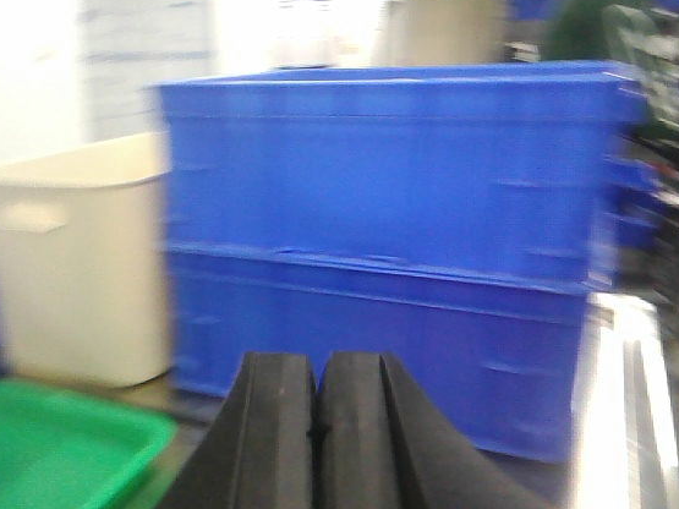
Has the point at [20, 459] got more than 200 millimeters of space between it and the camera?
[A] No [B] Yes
[B] Yes
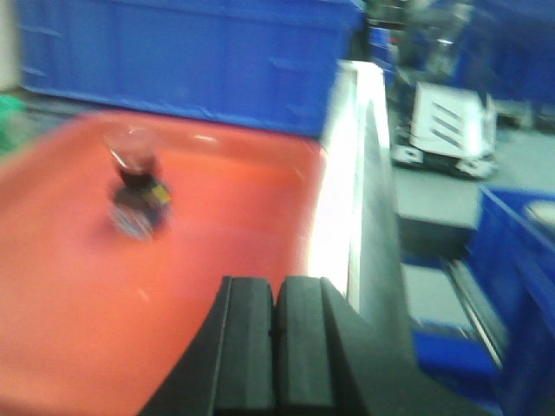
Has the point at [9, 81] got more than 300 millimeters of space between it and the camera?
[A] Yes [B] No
[A] Yes
